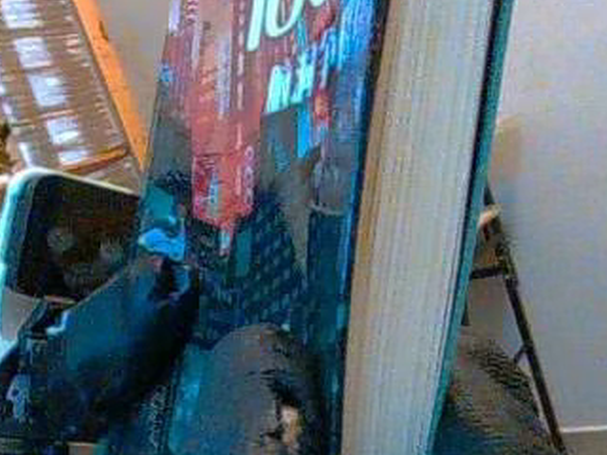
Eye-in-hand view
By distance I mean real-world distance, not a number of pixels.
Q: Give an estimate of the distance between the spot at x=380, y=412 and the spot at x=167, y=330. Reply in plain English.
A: ~103 millimetres
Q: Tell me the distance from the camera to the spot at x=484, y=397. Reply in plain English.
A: Around 71 millimetres.
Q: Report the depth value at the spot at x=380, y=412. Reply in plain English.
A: About 68 millimetres.
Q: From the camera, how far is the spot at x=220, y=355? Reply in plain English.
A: Around 81 millimetres.
